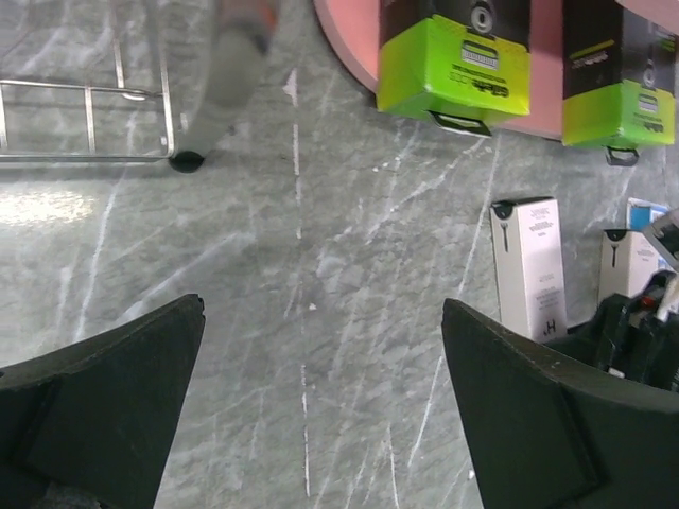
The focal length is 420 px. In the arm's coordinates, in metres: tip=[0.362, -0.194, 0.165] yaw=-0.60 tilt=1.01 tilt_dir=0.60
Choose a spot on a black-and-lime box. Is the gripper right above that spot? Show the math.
Black-and-lime box: pixel (453, 55)
Where the gripper would land: (219, 286)
Offset right in the picture ~ 0.123 m
Offset up in the picture ~ 0.151 m
Picture right, in the arm's axes = (cos(yaw), sin(yaw)) = (cos(-0.60), sin(-0.60)) = (0.825, -0.565)
Picture up, in the arm's axes = (-sin(yaw), cos(yaw)) = (0.565, 0.825)
Move = offset right * picture right + offset up * picture up = 0.123 * (0.825, -0.565) + 0.151 * (0.565, 0.825) = (0.187, 0.055) m
Target = tip + move = (0.362, -0.194) + (0.187, 0.055) = (0.549, -0.139) m
Distance to move = sqrt(0.187**2 + 0.055**2) = 0.195 m
Lined up (within 0.02 m)? 0.195 >= 0.02, so no
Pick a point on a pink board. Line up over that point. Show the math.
Pink board: pixel (350, 21)
Where the gripper would land: (219, 286)
Offset right in the picture ~ 0.077 m
Offset up in the picture ~ 0.186 m
Picture right, in the arm's axes = (cos(yaw), sin(yaw)) = (cos(-0.60), sin(-0.60)) = (0.825, -0.565)
Picture up, in the arm's axes = (-sin(yaw), cos(yaw)) = (0.565, 0.825)
Move = offset right * picture right + offset up * picture up = 0.077 * (0.825, -0.565) + 0.186 * (0.565, 0.825) = (0.169, 0.110) m
Target = tip + move = (0.362, -0.194) + (0.169, 0.110) = (0.531, -0.084) m
Distance to move = sqrt(0.169**2 + 0.110**2) = 0.202 m
Lined up before moving (within 0.02 m)? 0.202 >= 0.02, so no
